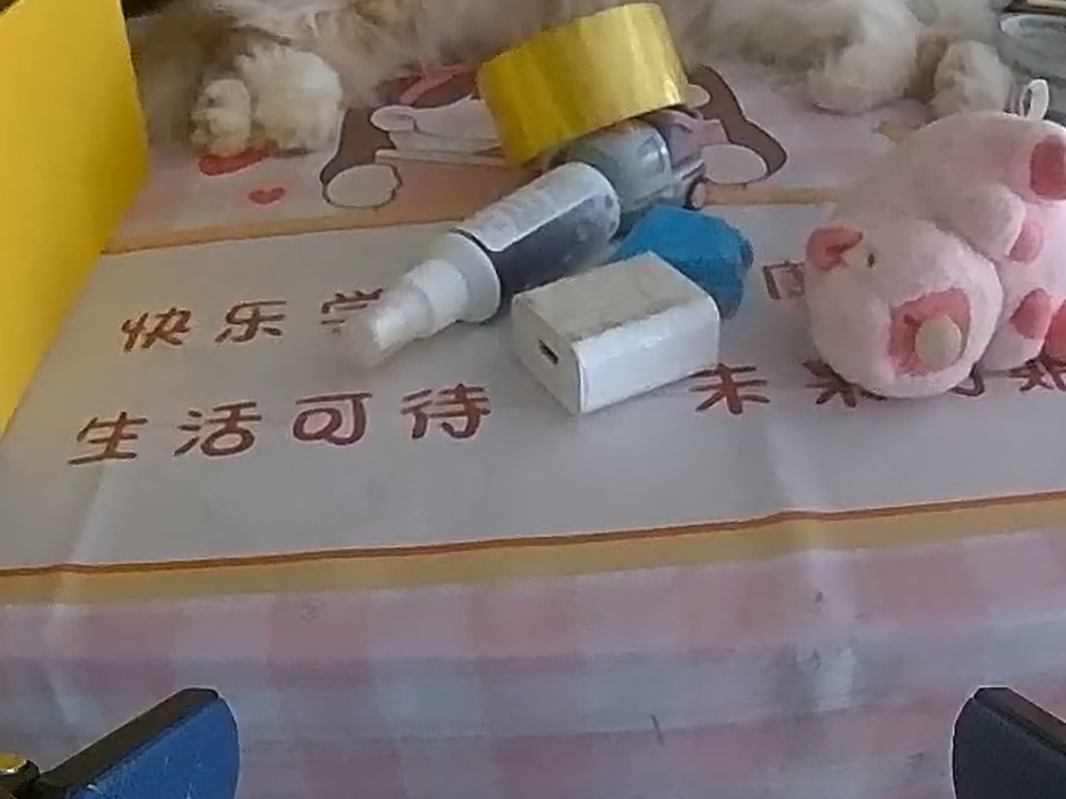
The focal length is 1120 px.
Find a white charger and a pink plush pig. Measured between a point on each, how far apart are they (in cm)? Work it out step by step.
White charger: at (618, 341), depth ≈ 32.6 cm
Pink plush pig: at (946, 278), depth ≈ 30.9 cm
Gap in the image plane ≈ 9.6 cm
Depth gap = 32.6 - 30.9 = 1.7 cm
Total distance = √(gap in the image plane² + depth gap²) = √(9.6² + 1.7²) = 9.7 cm
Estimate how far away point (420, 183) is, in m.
0.466
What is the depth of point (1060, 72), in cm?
49.0
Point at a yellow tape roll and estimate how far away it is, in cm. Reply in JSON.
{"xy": [584, 95], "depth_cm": 40.1}
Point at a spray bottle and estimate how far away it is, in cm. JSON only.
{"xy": [492, 271], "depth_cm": 35.8}
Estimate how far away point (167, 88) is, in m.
0.522
